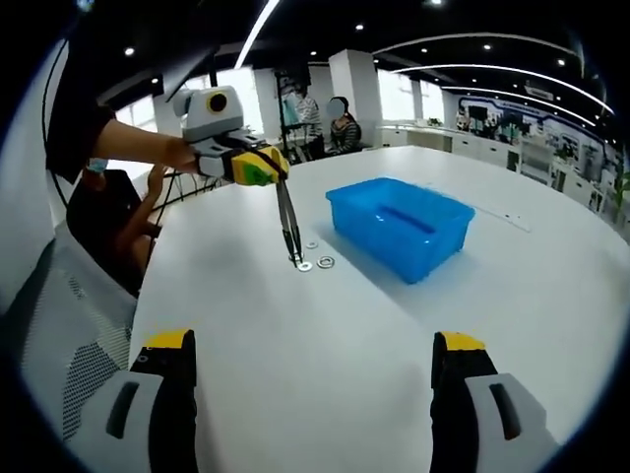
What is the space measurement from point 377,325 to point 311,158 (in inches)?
94.94

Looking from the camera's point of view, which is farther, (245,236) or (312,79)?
(312,79)

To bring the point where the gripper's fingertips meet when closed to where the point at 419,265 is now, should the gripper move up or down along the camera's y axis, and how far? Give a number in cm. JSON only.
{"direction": "up", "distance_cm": 3.9}

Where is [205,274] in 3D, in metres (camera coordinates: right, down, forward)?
(-0.147, 0.045, 0.245)

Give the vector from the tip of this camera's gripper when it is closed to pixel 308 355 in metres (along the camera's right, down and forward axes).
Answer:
(-0.010, 0.025, 0.015)

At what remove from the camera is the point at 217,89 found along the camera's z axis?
0.570ft

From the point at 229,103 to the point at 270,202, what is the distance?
25.4 cm

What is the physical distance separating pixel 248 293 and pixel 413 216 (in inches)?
9.75

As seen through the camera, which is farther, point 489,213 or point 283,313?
point 489,213

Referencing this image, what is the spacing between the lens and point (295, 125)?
163.8cm

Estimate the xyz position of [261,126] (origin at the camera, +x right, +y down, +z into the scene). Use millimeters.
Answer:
(-1126, -2343, 3722)

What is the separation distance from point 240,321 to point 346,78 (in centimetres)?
441.4

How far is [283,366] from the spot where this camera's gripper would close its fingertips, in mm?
44

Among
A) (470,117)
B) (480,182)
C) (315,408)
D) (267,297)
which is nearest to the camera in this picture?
(315,408)

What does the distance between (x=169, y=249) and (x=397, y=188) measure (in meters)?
0.414

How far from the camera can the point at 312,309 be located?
7.10 inches

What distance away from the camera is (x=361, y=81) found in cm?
312.5

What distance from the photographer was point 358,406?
0.100 metres

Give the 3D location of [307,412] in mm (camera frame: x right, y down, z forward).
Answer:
(-5, 112, 101)

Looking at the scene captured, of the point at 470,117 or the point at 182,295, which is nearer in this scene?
the point at 182,295

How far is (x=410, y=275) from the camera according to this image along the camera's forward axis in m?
0.182

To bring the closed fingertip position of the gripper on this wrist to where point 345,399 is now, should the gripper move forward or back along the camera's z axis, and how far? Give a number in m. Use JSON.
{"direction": "back", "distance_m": 0.019}

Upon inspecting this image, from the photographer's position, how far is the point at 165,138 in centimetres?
21.3

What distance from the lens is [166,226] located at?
1.408 ft

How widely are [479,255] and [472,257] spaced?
1.5cm

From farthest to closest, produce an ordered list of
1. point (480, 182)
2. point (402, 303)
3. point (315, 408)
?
point (480, 182) > point (402, 303) > point (315, 408)

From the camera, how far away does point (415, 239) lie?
6.37 inches
